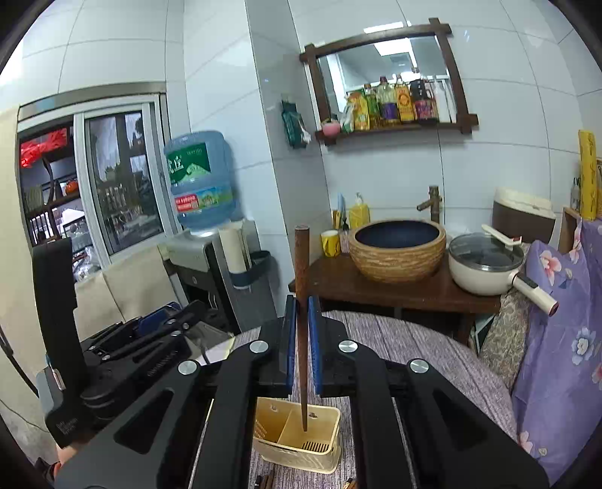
Which of point <199, 313> and point <149, 304> is the camera farther from?
point <149, 304>
Does the camera see point <312, 306> from a shorter distance than point <145, 176>? Return a boolean.
true
In the actual world, point <149, 304> is how far from point <312, 306>? Say it as you would aloud.
one thousand forty-five millimetres
Depth estimate for point <224, 267>, please. Say it as you would aloud.
eight hundred thirty-two millimetres
How far away does point <434, 167> sit from the point where this was shot? Say it as you would aloud.
eight hundred fifty-nine millimetres
Compute the depth of point <171, 252> in camera coordinates. Say it as you would aloud.
eight hundred ninety-three millimetres
